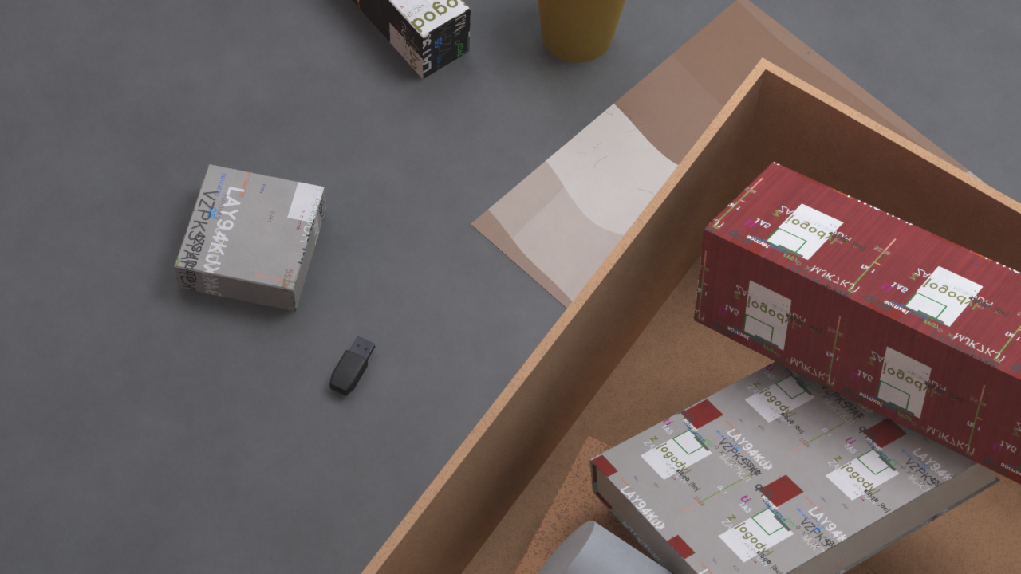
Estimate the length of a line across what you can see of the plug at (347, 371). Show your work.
True size ~ 3.8 cm
Edge pixels: (336, 392), (366, 340)
Size in the image = sqrt((366 - 336)**2 + (392 - 340)**2) = 60 px
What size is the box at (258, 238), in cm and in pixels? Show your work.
True size ~ 7.8 cm
Edge pixels: (188, 224), (314, 250)
Size in the image = sqrt((314 - 188)**2 + (250 - 224)**2) = 129 px
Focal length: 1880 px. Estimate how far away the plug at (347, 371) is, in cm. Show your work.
Depth = focal length * true size / size in the image = 1880 * 3.8 / 60 = 119.1 cm
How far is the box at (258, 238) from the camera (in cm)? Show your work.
Depth = focal length * true size / size in the image = 1880 * 7.8 / 129 = 113.7 cm
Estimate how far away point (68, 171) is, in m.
1.194
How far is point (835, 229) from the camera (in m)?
0.984
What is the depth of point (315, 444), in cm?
111.0
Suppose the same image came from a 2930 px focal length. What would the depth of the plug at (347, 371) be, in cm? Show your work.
Depth = focal length * true size / size in the image = 2930 * 3.8 / 60 = 185.6 cm
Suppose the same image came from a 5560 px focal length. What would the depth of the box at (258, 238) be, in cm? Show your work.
Depth = focal length * true size / size in the image = 5560 * 7.8 / 129 = 336.2 cm
